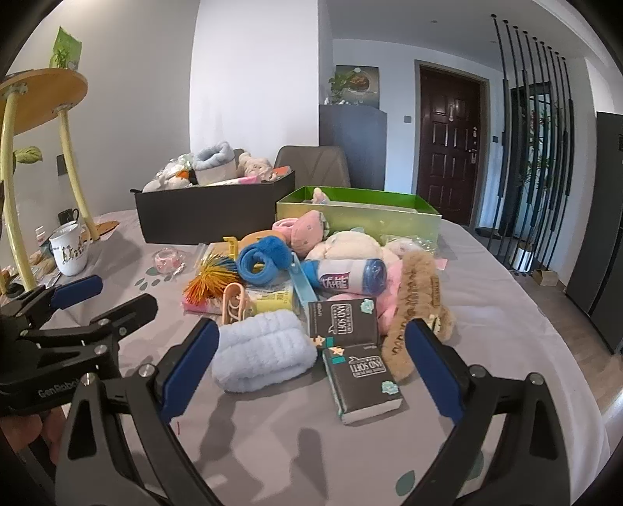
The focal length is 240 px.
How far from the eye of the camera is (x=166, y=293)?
274mm

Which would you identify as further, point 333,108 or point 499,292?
point 333,108

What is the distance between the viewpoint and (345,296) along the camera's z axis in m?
0.233

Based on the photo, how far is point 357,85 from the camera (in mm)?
2144

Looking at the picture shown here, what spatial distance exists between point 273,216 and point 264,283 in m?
0.151

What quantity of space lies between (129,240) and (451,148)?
10.495 ft

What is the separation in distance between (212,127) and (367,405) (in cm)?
159.3

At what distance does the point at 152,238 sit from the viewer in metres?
0.413

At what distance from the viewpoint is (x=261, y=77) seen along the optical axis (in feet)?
3.605

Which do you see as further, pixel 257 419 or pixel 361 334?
pixel 361 334

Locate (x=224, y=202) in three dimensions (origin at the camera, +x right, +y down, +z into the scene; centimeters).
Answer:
(-14.5, -8.1, 36.5)

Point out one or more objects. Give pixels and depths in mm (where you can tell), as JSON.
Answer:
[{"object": "brown plush strip", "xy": [412, 311], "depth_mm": 186}, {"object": "white roll", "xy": [346, 276], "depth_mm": 228}, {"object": "light blue fluffy towel", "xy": [264, 350], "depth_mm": 162}, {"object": "blue fuzzy ring", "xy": [261, 260]}]

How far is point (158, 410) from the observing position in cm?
4.6

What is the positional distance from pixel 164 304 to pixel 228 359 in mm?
162

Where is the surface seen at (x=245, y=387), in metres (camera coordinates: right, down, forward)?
(-0.051, 0.101, 0.155)

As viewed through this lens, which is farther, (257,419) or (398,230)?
(398,230)

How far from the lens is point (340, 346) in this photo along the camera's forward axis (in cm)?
18.0

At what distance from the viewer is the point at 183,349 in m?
0.072
